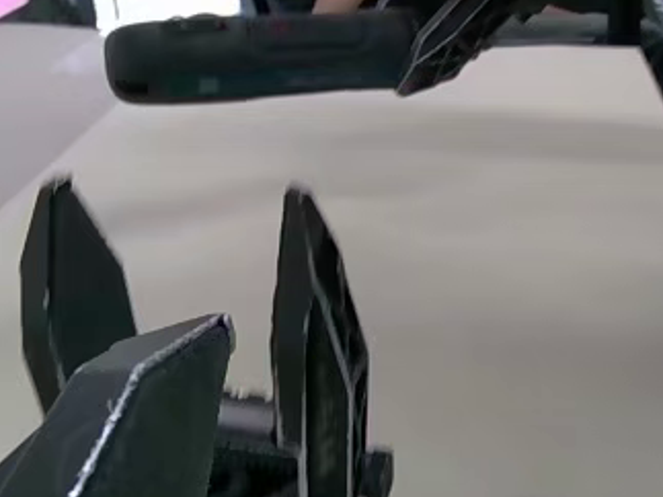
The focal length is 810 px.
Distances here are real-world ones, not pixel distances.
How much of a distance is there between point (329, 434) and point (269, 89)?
0.248 m

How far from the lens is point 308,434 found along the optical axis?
0.173 meters

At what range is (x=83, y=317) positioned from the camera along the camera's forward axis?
18.0 cm

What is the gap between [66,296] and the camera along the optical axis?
17.5 cm

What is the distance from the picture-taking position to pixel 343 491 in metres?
0.182

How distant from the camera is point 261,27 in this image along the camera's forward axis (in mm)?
386

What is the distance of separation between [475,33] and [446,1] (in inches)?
0.87

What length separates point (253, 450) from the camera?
20.5 centimetres

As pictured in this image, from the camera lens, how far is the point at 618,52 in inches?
26.79

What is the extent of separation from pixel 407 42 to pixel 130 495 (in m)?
0.355

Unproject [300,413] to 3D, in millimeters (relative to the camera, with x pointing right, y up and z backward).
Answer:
(-6, -34, -169)

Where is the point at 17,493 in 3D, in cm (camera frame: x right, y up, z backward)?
(-2.4, -1.9, -6.6)

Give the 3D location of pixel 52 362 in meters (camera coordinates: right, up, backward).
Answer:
(-0.057, -0.024, -0.177)

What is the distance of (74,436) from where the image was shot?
0.071 metres

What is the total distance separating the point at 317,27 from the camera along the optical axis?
1.291ft
